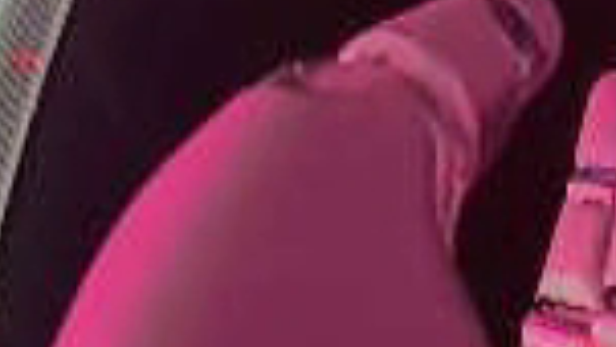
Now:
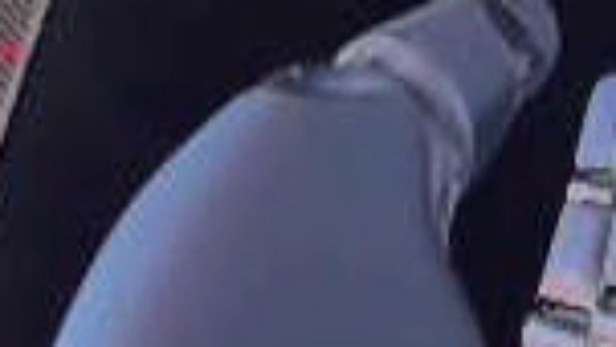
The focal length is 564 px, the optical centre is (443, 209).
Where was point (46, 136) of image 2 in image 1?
[66, 142]
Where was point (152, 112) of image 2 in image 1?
[173, 115]
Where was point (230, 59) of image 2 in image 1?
[251, 60]
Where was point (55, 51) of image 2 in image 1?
[73, 56]
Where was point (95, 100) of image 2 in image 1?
[115, 104]
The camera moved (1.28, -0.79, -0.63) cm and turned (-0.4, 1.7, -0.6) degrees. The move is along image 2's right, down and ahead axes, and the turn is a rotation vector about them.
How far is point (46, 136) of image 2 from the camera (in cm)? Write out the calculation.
Match in image 1: (66, 142)
Lens distortion: too large to triangulate
Estimated depth ≈ 110.0 cm
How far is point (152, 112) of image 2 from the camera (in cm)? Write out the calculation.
Match in image 1: (173, 115)
Lens distortion: too large to triangulate
Estimated depth ≈ 98.3 cm
